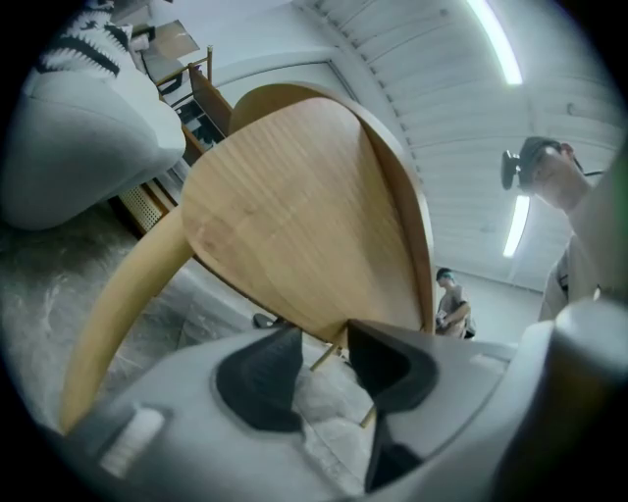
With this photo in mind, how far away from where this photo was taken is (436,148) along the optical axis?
5.119ft

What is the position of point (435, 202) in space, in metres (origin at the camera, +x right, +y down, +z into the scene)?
(2.061, -0.818, 2.211)

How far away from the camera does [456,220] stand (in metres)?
2.081

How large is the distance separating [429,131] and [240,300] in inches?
113.28

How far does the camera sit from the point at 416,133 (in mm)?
1599

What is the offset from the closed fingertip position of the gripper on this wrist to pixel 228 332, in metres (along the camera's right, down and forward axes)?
(-0.364, 0.276, 0.363)

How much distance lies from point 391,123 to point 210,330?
2.665 metres

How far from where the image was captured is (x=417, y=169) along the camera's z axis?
2.023 m

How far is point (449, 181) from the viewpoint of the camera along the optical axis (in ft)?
5.748

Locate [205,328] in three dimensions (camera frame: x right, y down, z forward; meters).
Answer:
(-0.380, 0.270, 0.382)

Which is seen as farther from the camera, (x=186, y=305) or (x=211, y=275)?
(x=211, y=275)

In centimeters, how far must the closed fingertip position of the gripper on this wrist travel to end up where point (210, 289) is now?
80.3

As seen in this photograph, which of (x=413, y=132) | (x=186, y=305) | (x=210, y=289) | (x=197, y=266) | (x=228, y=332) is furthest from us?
(x=413, y=132)

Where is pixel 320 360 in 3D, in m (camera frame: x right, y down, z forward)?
(0.000, 0.590, 0.666)

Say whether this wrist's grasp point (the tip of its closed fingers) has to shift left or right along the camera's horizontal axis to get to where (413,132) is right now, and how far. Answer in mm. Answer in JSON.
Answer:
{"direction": "right", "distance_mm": 1348}

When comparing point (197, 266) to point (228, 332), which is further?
point (197, 266)

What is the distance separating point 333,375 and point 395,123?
2.905m

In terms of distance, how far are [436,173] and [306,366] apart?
9.457 feet

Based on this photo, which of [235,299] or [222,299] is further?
[235,299]

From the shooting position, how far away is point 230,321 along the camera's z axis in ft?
1.831

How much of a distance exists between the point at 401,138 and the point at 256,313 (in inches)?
106.86

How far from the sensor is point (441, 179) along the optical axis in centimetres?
184.9

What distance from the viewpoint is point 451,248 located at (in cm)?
256.0

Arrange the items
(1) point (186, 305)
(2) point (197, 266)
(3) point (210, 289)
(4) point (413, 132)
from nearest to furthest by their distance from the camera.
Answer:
(1) point (186, 305) → (3) point (210, 289) → (2) point (197, 266) → (4) point (413, 132)

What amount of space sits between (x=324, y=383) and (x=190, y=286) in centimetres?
80.3

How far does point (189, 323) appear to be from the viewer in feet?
1.116
